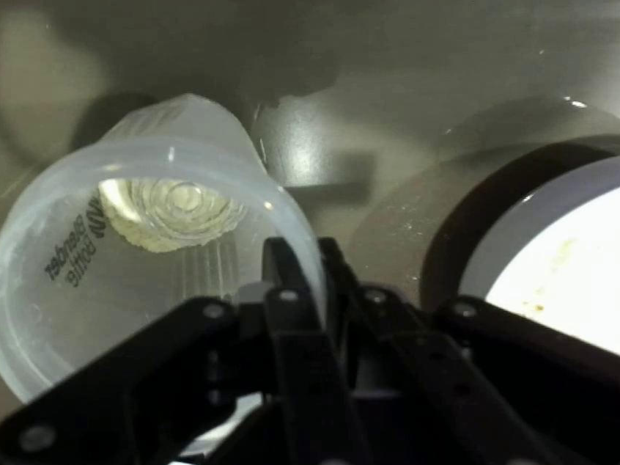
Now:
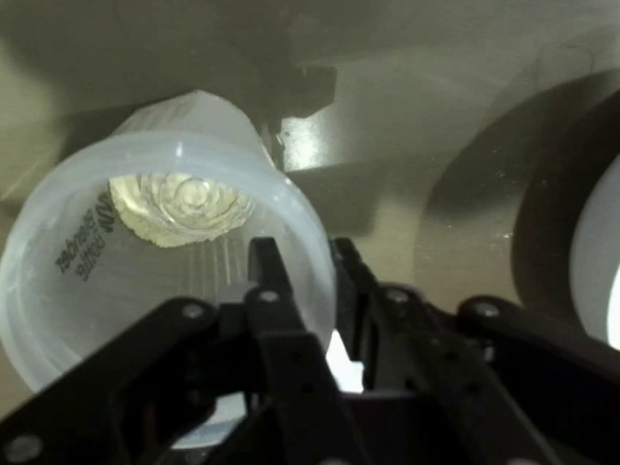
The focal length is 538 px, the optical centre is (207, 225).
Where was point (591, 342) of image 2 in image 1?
on the gripper
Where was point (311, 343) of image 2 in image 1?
on the gripper
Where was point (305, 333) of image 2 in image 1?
on the gripper
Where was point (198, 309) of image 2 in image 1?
on the gripper
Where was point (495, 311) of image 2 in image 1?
on the gripper
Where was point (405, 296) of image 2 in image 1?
on the gripper
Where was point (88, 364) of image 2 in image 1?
on the gripper
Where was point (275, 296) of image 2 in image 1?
on the gripper
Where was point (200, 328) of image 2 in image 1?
on the gripper
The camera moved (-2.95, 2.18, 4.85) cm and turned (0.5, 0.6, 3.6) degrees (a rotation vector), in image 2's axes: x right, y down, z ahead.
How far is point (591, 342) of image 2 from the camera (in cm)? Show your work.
In image 1: it moves with the camera, so can't triangulate
Depth by eye ~ 11.0 cm
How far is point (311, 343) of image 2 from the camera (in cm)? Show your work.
In image 1: it moves with the camera, so can't triangulate
Depth by eye ~ 10.2 cm
